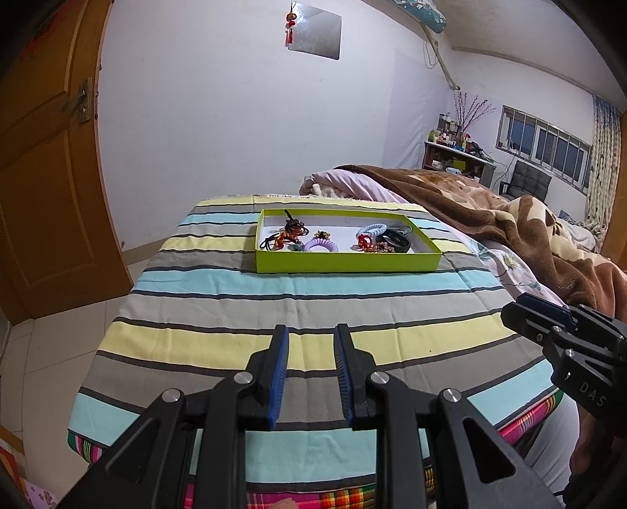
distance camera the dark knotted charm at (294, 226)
about 40.8 cm
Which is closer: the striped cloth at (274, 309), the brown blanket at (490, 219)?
the striped cloth
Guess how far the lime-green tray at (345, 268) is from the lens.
about 32.5 cm
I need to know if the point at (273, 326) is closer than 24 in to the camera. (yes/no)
yes
